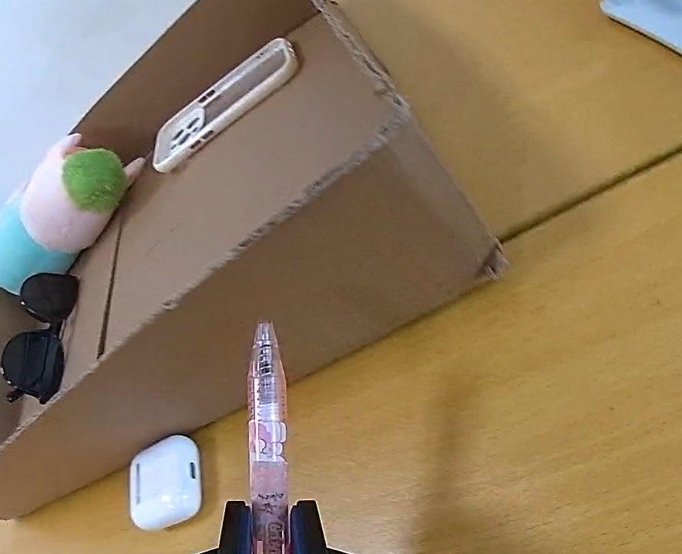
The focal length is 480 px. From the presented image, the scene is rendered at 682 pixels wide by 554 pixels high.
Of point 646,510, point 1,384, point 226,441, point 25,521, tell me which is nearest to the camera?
point 646,510

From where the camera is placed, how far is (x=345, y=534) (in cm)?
14.8

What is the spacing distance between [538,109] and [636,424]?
0.141 metres

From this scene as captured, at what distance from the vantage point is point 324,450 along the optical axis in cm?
17.1

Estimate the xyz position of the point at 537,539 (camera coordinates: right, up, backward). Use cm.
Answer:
(6.1, -7.1, -11.4)

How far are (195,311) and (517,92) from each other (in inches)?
7.09

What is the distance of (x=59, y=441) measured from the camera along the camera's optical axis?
0.179 metres

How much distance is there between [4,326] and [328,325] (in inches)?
16.55

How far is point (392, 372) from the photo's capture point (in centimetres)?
17.3

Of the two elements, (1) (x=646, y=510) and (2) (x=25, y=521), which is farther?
(2) (x=25, y=521)

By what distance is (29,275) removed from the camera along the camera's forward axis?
392 millimetres

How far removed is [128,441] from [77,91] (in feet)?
2.819

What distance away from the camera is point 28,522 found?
28.1 cm

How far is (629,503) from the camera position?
0.344 feet

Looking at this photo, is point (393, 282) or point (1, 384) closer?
point (393, 282)

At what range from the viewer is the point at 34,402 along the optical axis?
0.352m

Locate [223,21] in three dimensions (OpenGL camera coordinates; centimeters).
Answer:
(-9.1, 23.2, -37.1)

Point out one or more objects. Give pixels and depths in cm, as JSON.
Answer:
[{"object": "pig plush", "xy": [62, 206], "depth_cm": 36.4}, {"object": "pen", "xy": [268, 445], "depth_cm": 11.2}, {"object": "phone case", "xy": [224, 106], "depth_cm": 37.5}]
